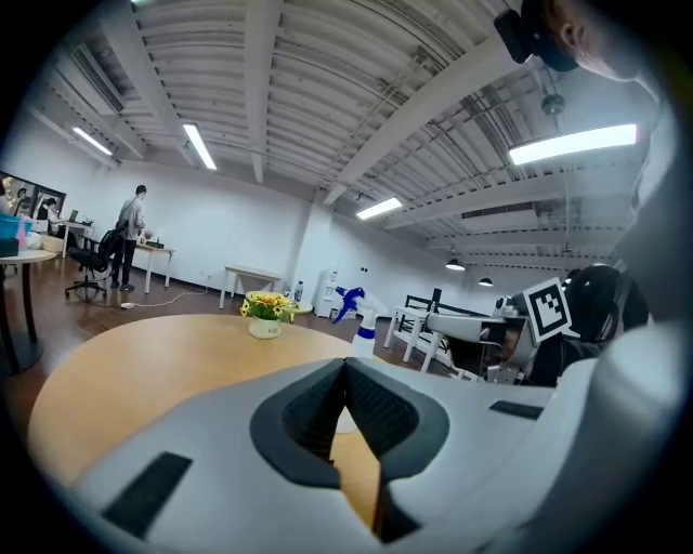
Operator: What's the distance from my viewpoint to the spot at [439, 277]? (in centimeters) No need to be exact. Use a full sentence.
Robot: The distance from the camera to the spot at [439, 277] is 572 cm.
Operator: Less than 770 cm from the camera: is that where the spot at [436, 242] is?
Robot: yes
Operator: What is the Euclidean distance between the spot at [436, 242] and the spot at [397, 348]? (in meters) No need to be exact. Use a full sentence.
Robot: Measured point to point, the spot at [436, 242] and the spot at [397, 348] are 3.87 m apart.
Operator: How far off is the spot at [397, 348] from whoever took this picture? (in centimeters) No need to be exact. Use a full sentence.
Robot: The estimated depth of the spot at [397, 348] from the camera is 272 cm.
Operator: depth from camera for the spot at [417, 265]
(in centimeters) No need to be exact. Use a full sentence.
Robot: The spot at [417, 265] has a depth from the camera of 528 cm.
